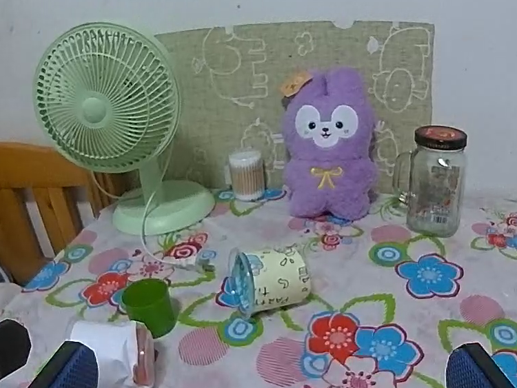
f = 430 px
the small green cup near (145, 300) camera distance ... 44cm
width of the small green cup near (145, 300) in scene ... 5cm
